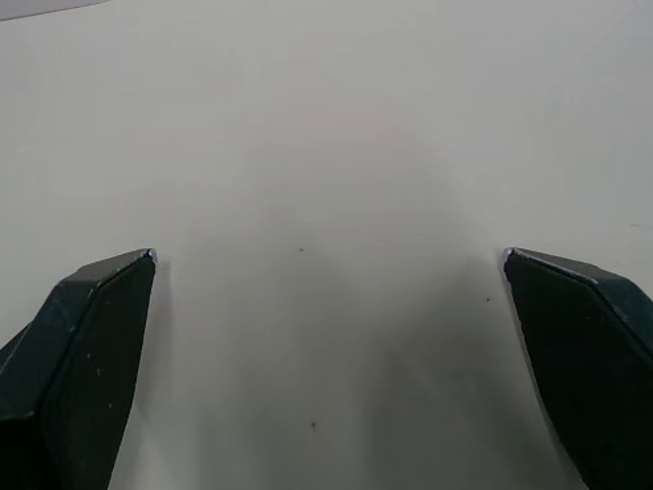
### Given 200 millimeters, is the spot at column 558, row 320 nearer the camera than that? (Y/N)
Y

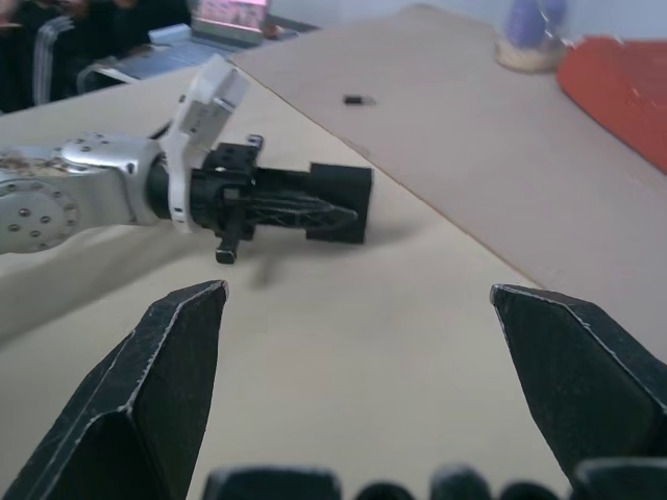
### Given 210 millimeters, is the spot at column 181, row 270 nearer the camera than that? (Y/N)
N

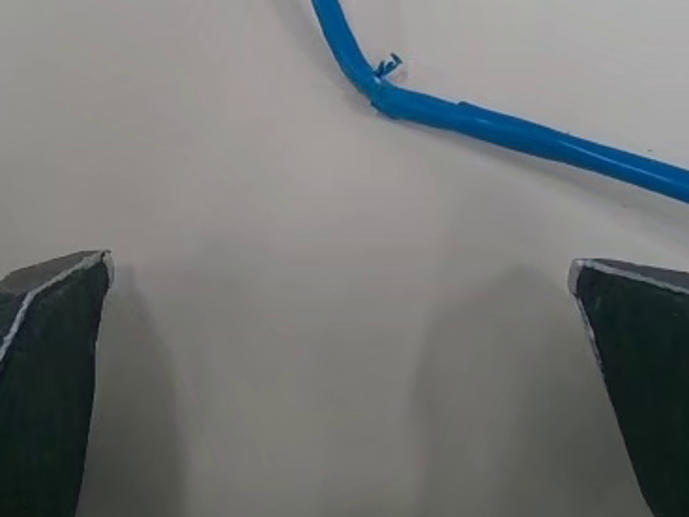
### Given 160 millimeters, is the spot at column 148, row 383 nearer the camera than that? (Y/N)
Y

